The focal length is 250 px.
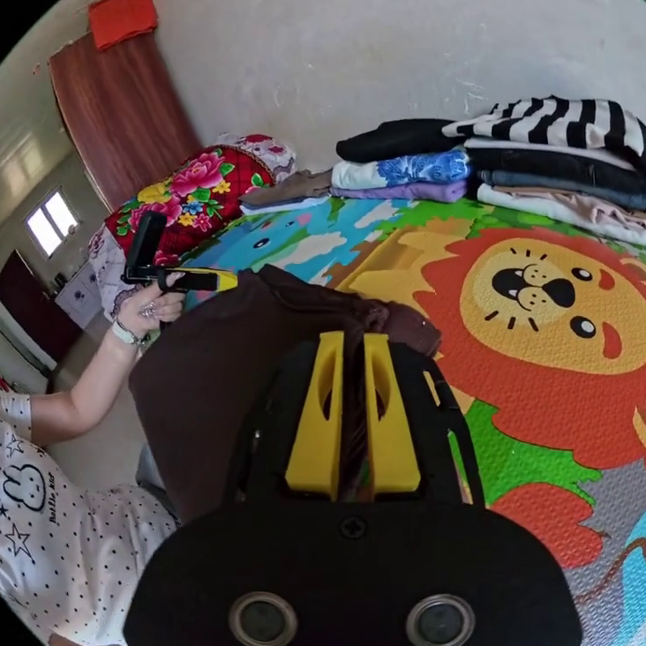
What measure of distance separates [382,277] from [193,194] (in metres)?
1.257

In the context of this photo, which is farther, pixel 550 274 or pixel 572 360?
pixel 550 274

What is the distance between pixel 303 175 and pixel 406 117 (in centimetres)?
64.3

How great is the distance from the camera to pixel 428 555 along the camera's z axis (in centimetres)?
3.3

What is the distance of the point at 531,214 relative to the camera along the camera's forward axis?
44.7 centimetres

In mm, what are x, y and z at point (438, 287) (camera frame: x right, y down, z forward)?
(189, -62, 380)

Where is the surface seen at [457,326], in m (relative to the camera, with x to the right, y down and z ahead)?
(0.185, 0.003, 0.309)

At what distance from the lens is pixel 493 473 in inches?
6.64

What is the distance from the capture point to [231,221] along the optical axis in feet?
3.983

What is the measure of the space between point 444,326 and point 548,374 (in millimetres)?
153

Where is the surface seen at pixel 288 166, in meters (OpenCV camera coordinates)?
(-0.239, -0.974, 1.386)

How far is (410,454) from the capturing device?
0.061 metres

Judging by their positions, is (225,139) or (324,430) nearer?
(324,430)

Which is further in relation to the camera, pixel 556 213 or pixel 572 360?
pixel 556 213

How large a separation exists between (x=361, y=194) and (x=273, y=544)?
0.937 metres

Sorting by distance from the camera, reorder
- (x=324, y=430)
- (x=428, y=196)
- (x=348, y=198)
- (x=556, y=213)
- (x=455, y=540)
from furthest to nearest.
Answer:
(x=348, y=198) → (x=428, y=196) → (x=556, y=213) → (x=324, y=430) → (x=455, y=540)

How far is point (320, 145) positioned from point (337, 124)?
0.186m

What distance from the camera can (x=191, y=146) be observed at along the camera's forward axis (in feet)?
5.775

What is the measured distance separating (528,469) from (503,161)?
25.80 inches

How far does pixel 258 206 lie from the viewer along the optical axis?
1138 millimetres

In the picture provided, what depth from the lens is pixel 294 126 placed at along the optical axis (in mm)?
1254

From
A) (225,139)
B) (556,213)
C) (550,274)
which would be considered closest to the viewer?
(550,274)

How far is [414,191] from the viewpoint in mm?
658
